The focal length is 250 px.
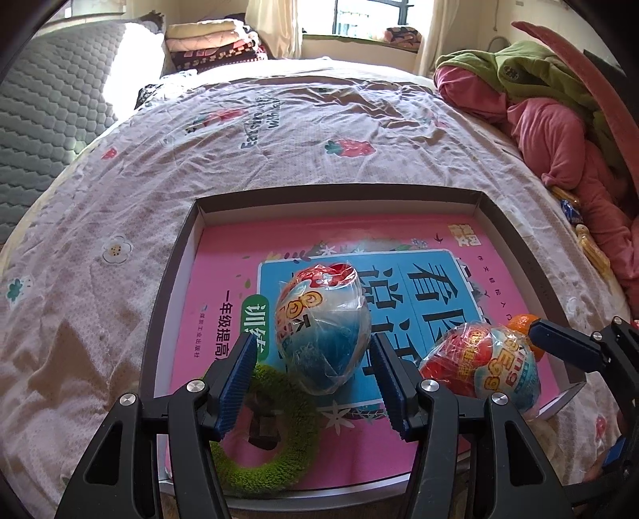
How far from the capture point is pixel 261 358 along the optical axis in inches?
5.71

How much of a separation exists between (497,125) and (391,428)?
90.2cm

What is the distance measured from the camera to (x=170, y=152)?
0.295 meters

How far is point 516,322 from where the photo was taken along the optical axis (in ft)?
0.414

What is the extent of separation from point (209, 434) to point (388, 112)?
1.840ft

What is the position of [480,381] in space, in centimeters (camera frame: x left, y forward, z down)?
(-8.1, 9.4, 5.3)

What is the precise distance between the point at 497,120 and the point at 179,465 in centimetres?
95.6

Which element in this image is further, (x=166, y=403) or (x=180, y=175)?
(x=180, y=175)

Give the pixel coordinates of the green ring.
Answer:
(276,451)

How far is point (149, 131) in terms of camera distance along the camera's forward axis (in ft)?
1.165

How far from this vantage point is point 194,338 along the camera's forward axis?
150 millimetres

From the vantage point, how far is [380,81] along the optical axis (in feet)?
1.911

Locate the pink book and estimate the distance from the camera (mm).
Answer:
(224, 272), 185 mm

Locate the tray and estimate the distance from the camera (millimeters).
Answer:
(515, 240), 180 millimeters

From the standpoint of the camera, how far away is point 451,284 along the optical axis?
0.178 meters

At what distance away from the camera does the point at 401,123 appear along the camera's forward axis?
38.9 cm

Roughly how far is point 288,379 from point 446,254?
0.551 feet

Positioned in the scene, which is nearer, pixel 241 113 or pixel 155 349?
pixel 155 349

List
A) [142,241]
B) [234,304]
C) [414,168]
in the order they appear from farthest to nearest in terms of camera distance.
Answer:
1. [414,168]
2. [142,241]
3. [234,304]

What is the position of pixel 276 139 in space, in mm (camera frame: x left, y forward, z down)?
(57, 319, -197)
